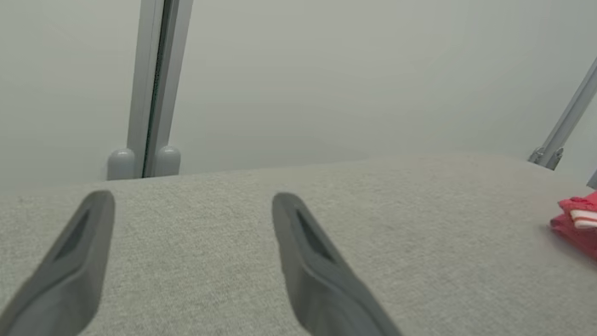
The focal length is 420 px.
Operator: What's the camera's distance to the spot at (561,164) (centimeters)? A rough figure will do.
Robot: 128cm
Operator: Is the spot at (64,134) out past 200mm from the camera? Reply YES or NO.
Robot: YES
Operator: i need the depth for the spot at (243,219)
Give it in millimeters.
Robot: 268mm
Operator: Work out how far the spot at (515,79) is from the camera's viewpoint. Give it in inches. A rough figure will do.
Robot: 39in
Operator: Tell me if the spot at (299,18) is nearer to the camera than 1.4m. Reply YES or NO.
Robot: YES
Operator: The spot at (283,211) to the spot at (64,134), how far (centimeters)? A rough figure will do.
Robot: 49cm
